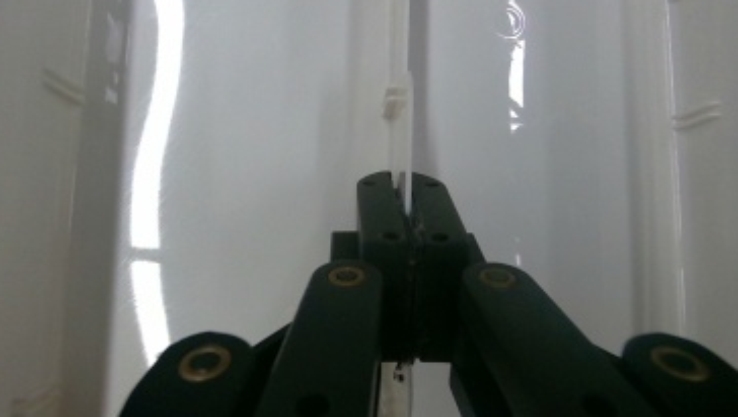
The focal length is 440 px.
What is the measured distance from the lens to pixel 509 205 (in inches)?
6.99

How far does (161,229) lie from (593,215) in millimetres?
173

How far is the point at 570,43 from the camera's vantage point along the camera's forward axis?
0.610 ft

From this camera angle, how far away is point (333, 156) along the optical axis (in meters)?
0.176

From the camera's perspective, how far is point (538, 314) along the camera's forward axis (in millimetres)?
69

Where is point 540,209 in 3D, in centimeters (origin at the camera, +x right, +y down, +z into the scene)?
(6.9, 0.0, 17.8)

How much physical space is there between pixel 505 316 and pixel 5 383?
13.4cm

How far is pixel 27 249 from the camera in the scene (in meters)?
0.130

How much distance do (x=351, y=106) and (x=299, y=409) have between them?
0.141m

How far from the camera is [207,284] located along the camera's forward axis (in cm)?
16.9

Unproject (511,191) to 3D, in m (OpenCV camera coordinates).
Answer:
(0.058, -0.007, 0.178)

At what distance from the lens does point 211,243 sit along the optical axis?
0.171m

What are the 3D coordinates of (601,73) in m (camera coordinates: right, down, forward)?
(0.098, -0.057, 0.185)

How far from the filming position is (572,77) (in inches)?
7.26

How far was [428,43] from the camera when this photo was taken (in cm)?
18.3

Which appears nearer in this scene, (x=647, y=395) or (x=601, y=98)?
(x=647, y=395)

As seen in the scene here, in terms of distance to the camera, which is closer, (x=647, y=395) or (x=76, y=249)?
(x=647, y=395)

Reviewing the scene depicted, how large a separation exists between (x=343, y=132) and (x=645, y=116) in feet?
0.414

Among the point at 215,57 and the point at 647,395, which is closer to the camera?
the point at 647,395

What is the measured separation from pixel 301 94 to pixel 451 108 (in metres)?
0.061

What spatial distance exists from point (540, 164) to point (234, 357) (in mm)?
154
